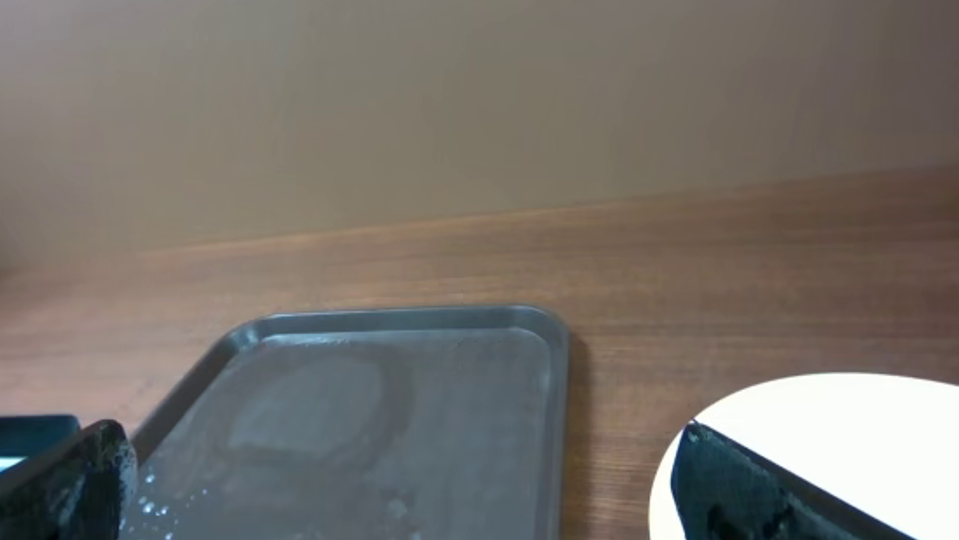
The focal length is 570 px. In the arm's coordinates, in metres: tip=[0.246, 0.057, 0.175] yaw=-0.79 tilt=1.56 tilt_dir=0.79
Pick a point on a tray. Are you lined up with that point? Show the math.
Tray: pixel (392, 401)
Spot straight below the gripper: below the picture
Gap right in the picture ≈ -0.054 m
Gap up in the picture ≈ 0.237 m
Picture right, in the arm's axes = (cos(yaw), sin(yaw)) = (cos(-0.79), sin(-0.79)) = (0.704, -0.710)
Picture up, in the arm's axes = (-sin(yaw), cos(yaw)) = (0.710, 0.704)
Move = gap right × picture right + gap up × picture up = -0.054 × (0.704, -0.710) + 0.237 × (0.710, 0.704) = (0.130, 0.205) m
Target = tip + move = (0.246, 0.057) + (0.130, 0.205) = (0.376, 0.262) m
Length of the move = √(0.130² + 0.205²) = 0.243 m
Lined up (within 0.02 m)? 0.243 ≥ 0.02, so no
